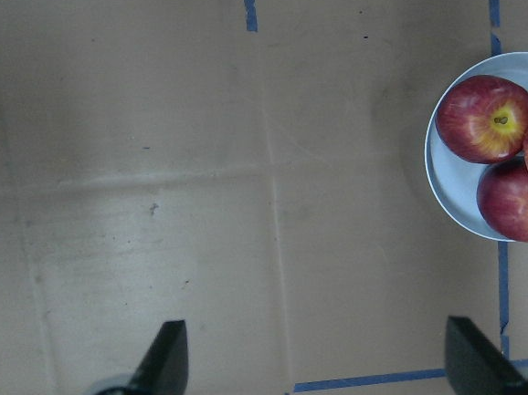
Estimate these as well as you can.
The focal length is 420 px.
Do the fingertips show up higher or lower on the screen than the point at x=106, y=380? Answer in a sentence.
In the picture, the fingertips appear higher than the point at x=106, y=380.
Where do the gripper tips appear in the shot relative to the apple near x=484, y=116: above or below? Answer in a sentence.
In the shot, the gripper tips are below the apple near x=484, y=116.
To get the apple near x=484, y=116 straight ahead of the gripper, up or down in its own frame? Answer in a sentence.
In the gripper frame, the vertical direction toward the apple near x=484, y=116 is up.
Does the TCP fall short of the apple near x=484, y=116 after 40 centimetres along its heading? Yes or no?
No
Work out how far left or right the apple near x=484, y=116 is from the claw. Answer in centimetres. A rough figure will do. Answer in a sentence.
Seen from the wrist camera, the apple near x=484, y=116 is offset from the fingertips by 15 centimetres right.
